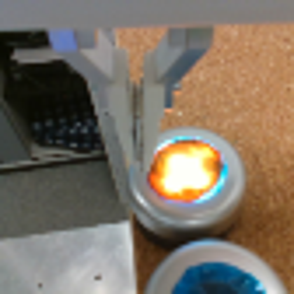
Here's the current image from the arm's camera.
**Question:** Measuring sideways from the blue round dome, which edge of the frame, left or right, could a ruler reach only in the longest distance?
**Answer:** left

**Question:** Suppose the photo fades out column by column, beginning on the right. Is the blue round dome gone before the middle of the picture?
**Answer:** yes

